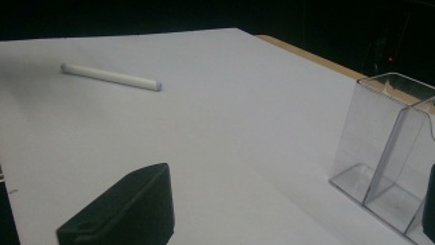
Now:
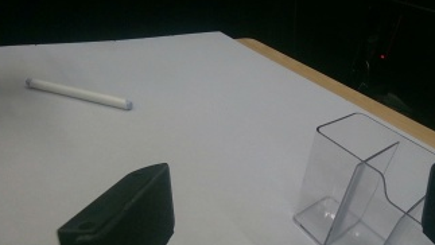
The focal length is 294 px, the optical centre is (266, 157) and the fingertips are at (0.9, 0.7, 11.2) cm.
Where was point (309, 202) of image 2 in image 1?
[342, 168]
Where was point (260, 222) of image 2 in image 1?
[297, 185]
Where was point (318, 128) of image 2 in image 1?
[358, 81]
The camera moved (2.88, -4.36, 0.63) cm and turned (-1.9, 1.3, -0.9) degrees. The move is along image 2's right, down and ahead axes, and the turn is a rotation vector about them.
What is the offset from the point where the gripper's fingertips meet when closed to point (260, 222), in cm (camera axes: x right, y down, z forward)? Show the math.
Match in image 1: (297, 185)
Lens distortion: small
Corrected for the turn = (297, 185) rotated by (1.9, -1.3, 0.9) degrees = (290, 176)
Disparity in y = 176 - 222 = -46 px
Pixels from centre = 176 - 157 = 19 px
Depth = (focal length · move down - pixels from centre · move ahead) / disparity = (294 · (-4.36) - 19 · 0.63) / (-46) = (-1281.84 - 11.97) / (-46) = -1293.81 / (-46) = 28.1 cm
Right of the camera = (x - centre x) · depth / focal length = (260 - 266) · 28.1 / 294 = -0.6 cm
Down from the camera = (y - centre y) · depth / focal length = (222 - 157) · 28.1 / 294 = 6.2 cm
From the fingertips = (right, down, depth) - fingertips = (-0.6, 6.2, 28.1) - (0.9, 0.7, 11.2) = (-1.5, 5.5, 16.9) cm
Is that point where the fingertips would close? no
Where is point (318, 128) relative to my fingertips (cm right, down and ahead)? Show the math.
Match in image 1: (358, 81)
Lens distortion: small
Corrected for the turn = (358, 81) rotated by (1.9, -1.3, 0.9) degrees = (353, 72)
Disparity in y = 72 - 128 = -56 px
Pixels from centre = 72 - 157 = -85 px
Depth = (focal length · move down - pixels from centre · move ahead) / disparity = (294 · (-4.36) - (-85) · 0.63) / (-56) = (-1281.84 - (-53.55)) / (-56) = -1228.29 / (-56) = 21.9 cm
Right of the camera = (x - centre x) · depth / focal length = (318 - 266) · 21.9 / 294 = 3.9 cm
Down from the camera = (y - centre y) · depth / focal length = (128 - 157) · 21.9 / 294 = -2.2 cm
From the fingertips = (right, down, depth) - fingertips = (3.9, -2.2, 21.9) - (0.9, 0.7, 11.2) = (3.0, -2.9, 10.7) cm
Is that point where the fingertips would close? no
